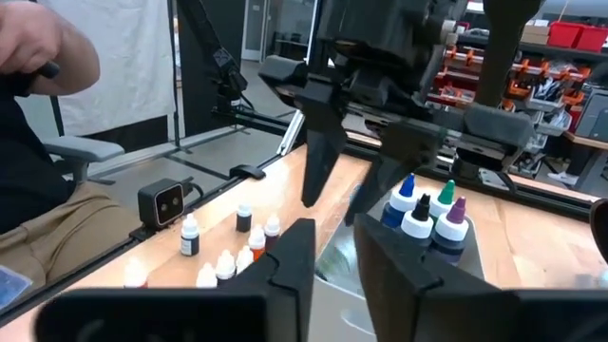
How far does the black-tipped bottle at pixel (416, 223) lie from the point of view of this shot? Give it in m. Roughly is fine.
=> 0.29
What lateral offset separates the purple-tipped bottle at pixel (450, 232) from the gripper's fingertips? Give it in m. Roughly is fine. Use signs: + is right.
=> 0.12
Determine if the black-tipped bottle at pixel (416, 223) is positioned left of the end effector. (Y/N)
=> N
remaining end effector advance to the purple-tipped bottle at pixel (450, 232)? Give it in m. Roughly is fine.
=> 0.15
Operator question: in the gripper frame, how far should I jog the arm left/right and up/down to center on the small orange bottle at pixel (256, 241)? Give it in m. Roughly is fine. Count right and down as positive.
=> [-0.06, 0.13]
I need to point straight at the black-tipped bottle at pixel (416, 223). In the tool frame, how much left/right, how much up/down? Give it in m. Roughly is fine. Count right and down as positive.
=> [0.09, 0.09]
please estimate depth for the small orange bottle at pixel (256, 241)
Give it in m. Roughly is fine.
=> 0.33
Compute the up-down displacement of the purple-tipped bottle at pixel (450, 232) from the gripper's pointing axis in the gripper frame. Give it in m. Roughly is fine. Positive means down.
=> 0.10
